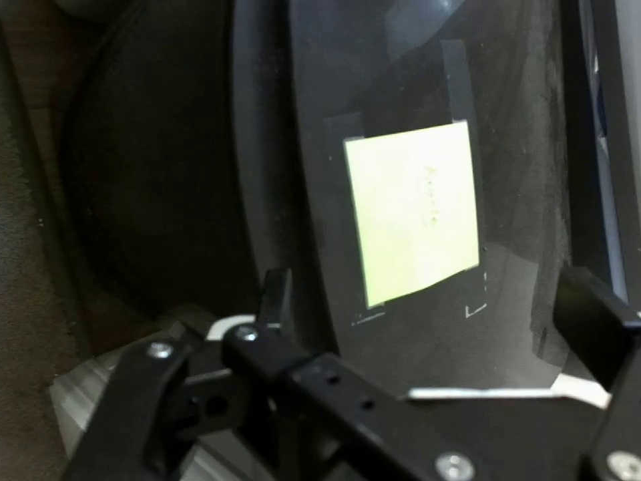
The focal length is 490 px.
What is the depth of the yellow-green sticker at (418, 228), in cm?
23.4
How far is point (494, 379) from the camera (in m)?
0.296
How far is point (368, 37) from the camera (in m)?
0.208
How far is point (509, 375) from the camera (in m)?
0.309
